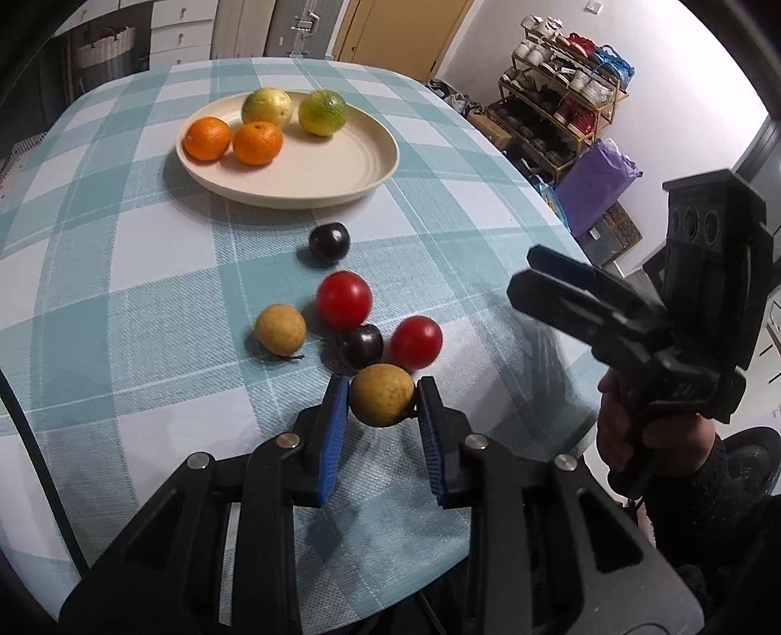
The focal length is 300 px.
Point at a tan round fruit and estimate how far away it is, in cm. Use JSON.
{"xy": [382, 395], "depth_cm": 11.3}
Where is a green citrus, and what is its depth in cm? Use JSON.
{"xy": [322, 112], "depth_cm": 22.9}
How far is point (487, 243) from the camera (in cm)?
26.5
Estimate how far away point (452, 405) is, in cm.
16.9
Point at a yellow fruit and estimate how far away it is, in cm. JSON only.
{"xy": [267, 107], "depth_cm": 20.2}
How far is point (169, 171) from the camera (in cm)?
18.5
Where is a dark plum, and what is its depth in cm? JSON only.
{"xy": [359, 346], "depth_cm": 14.8}
